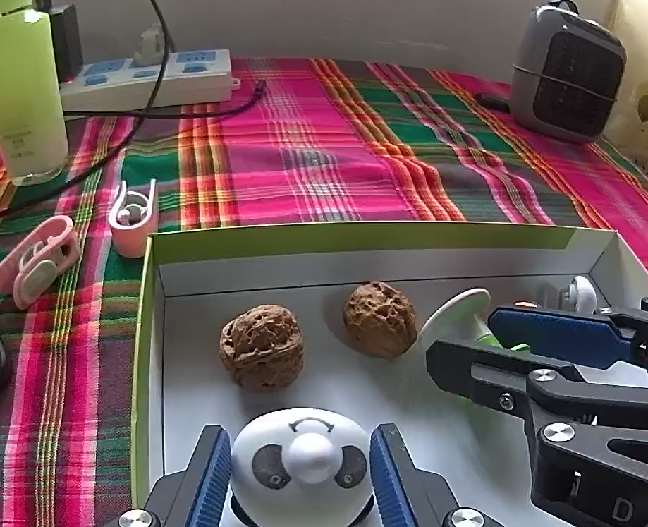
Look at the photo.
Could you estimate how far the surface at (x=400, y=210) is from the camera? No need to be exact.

Approximately 24 centimetres.

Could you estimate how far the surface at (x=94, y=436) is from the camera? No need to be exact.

Approximately 13 centimetres.

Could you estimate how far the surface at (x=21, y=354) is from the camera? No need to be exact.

Approximately 15 centimetres.

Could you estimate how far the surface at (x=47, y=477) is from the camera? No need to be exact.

Approximately 11 centimetres.

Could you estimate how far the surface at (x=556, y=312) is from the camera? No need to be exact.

Approximately 14 centimetres.

